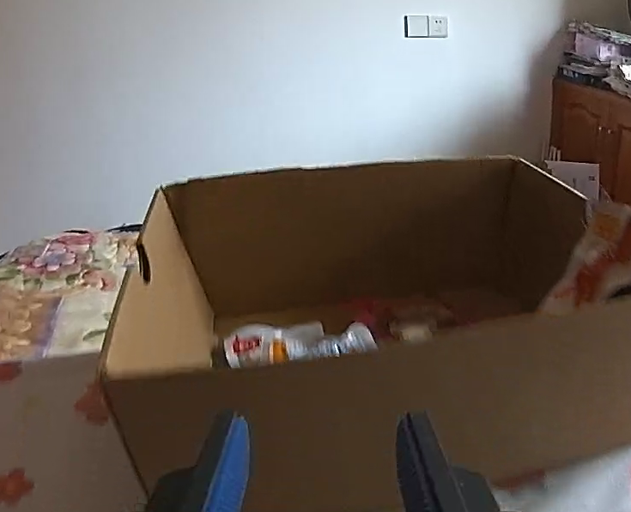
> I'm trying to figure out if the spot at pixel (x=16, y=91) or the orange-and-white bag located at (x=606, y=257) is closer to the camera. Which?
orange-and-white bag located at (x=606, y=257)
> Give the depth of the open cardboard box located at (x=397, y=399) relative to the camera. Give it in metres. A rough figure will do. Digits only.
0.2
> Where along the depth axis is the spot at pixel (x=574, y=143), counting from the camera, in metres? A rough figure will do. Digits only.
1.9
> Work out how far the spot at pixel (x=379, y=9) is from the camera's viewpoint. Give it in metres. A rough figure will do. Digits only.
1.8
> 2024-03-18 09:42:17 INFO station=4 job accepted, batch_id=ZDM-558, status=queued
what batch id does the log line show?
the batch id in the log line is ZDM-558.
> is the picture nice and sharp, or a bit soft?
it's a bit soft and blurry, especially around the items in the box.
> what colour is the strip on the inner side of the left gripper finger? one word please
blue
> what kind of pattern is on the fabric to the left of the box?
a floral pattern
